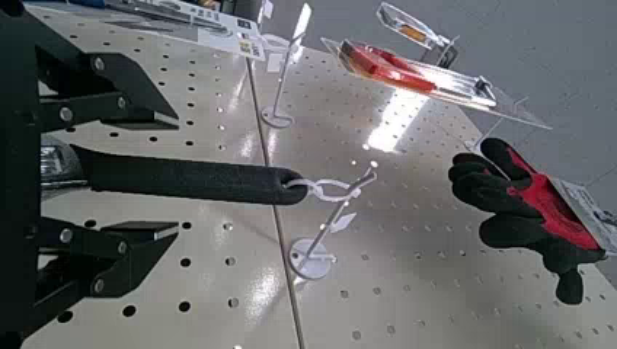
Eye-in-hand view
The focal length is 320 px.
ok so the point at [253, 51] and the point at [598, 89], which one is further away from the camera in this shot
=> The point at [598, 89].
What's the range from the camera to the point at [85, 304]? Report lengths in centimetres.
=> 16.9 centimetres.
camera to the point at [268, 90] distance pls
Report lengths in centimetres.
=> 38.8 centimetres.
What's the camera depth reading for the point at [118, 333]? Report lengths in centimetres.
=> 16.5 centimetres.
How far apart, point to point, are the point at [268, 90] and the point at [598, 89]? Report lengths in centimetres.
=> 132.9 centimetres.
Where along the depth axis is the point at [112, 197], counting from the camera? Report lengths in centimetres.
=> 21.7 centimetres.
100 centimetres: is the point at [395, 28] farther than that from the camera?
=> No.
